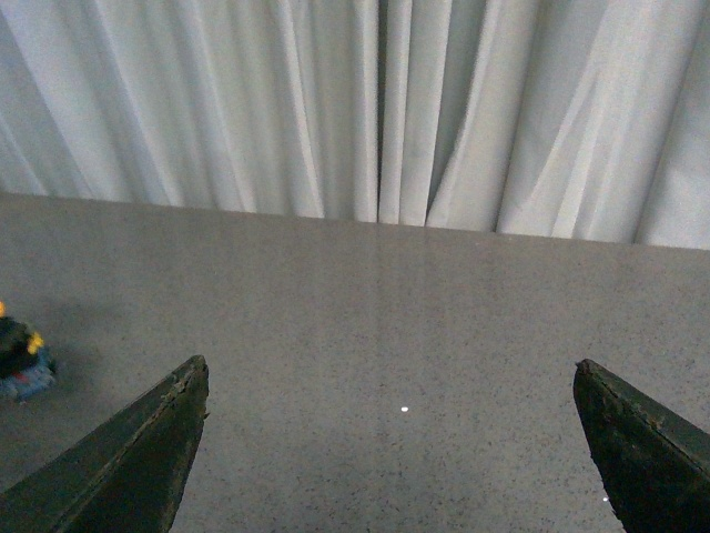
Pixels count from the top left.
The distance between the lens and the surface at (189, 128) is 69.7cm.
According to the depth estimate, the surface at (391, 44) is 51.9cm from the camera.
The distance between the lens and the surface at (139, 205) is 76.2cm.
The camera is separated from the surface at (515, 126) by 55.6cm.
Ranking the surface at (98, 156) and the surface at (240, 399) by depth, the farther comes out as the surface at (98, 156).
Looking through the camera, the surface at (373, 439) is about 35.5cm away.
